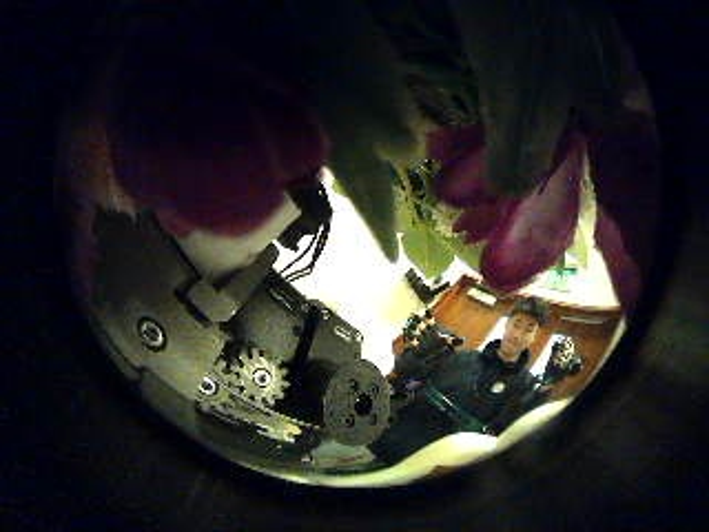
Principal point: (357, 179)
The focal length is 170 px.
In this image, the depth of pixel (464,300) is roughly 43.7in.
